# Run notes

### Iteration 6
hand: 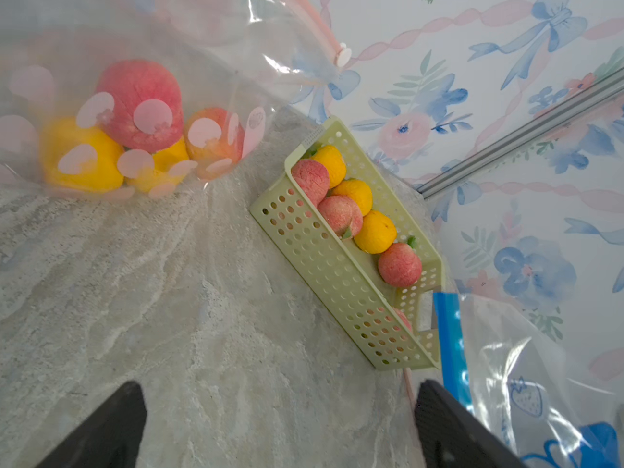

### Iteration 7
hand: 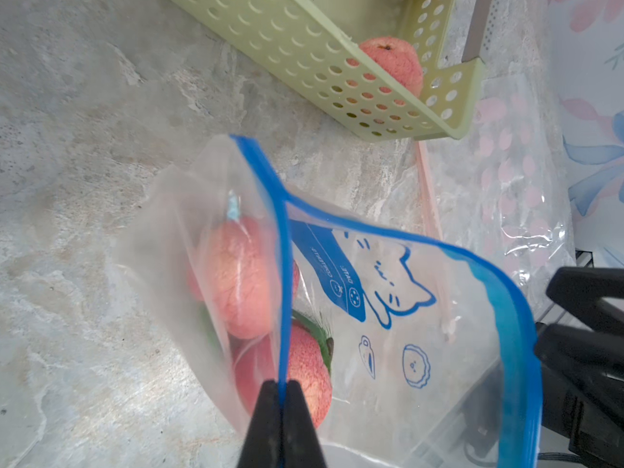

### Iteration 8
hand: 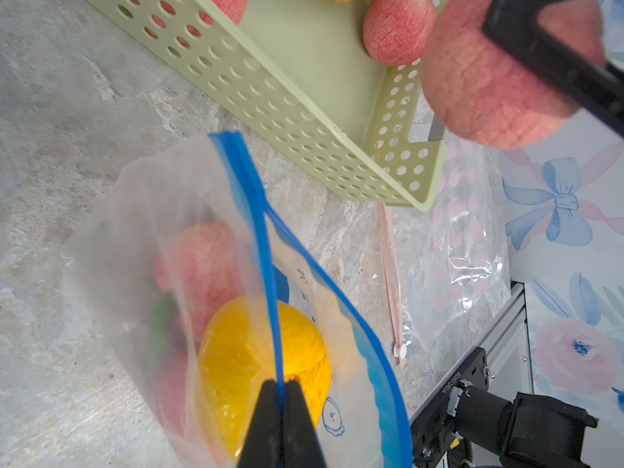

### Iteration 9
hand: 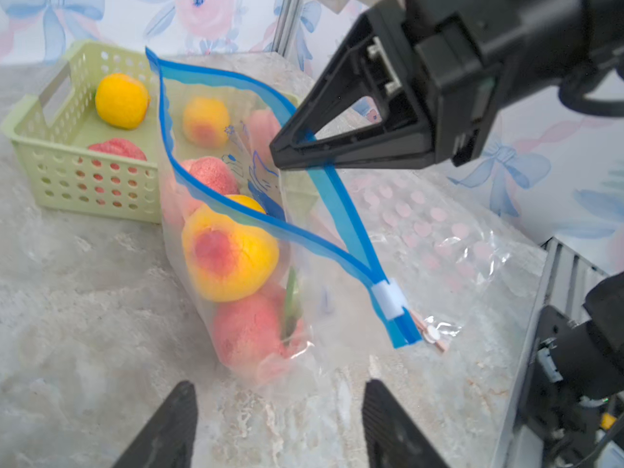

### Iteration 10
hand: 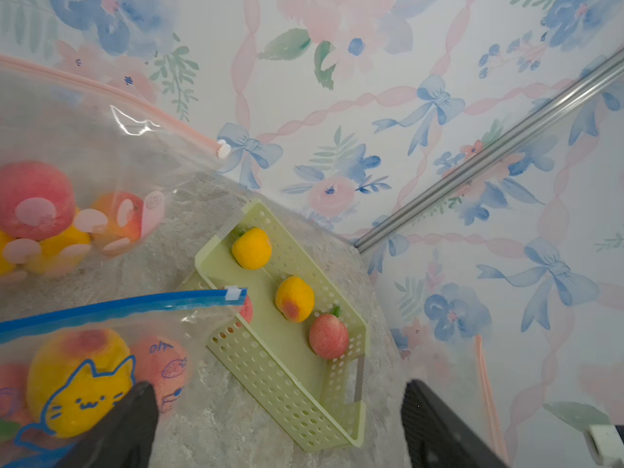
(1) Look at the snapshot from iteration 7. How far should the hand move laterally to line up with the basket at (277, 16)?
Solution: Left 0.003 metres.
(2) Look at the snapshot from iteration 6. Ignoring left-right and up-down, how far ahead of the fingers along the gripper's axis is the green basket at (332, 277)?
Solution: Around 0.243 metres.
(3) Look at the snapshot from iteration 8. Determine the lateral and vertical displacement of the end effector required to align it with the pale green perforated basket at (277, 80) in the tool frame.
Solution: Left 0.003 metres / up 0.068 metres.
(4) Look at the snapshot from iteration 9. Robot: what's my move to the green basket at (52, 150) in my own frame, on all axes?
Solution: Left 0.192 metres / up 0.007 metres / forward 0.200 metres.
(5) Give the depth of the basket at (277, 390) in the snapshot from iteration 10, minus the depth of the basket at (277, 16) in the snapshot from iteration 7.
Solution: 0.210 metres.
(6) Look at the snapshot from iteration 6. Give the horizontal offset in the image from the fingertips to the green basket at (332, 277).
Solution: Right 0.059 metres.
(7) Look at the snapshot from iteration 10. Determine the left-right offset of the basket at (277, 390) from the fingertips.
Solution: Left 0.006 metres.
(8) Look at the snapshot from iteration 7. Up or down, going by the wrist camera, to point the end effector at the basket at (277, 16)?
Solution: Up.
